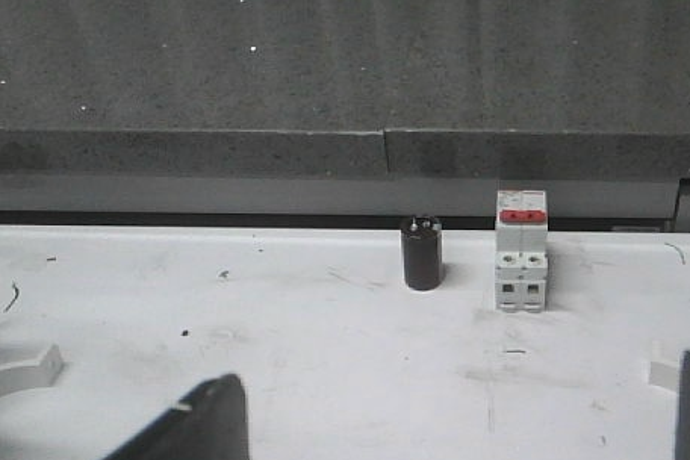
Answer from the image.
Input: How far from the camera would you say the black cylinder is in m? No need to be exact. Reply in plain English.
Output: The black cylinder has a depth from the camera of 0.53 metres.
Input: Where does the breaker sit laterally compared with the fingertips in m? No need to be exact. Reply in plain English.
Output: The arm's lateral step to align the jaws with the breaker is 0.04 metres to the right.
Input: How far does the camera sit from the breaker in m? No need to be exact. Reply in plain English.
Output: From the viewpoint of this photo, the breaker is 0.51 metres away.
